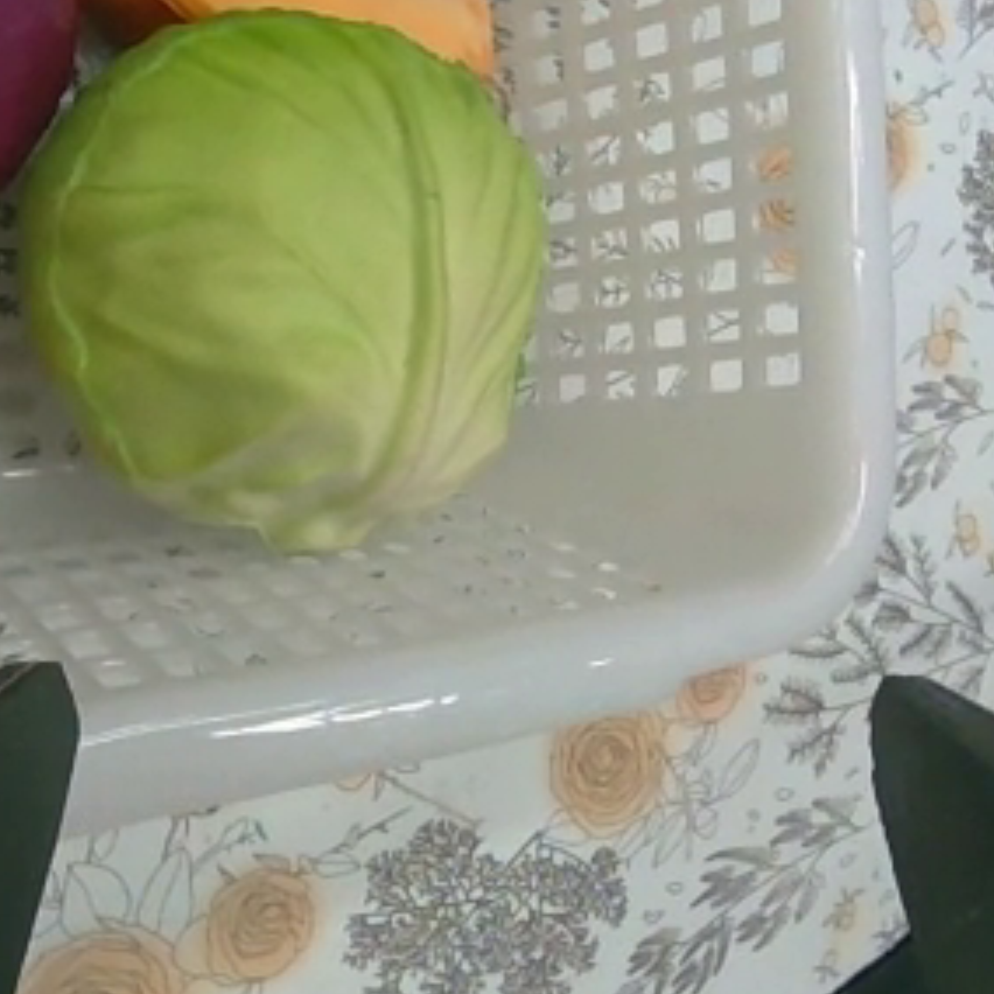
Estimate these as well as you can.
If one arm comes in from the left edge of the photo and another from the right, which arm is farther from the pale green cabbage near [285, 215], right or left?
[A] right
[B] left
A
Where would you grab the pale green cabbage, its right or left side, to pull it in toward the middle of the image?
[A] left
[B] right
B
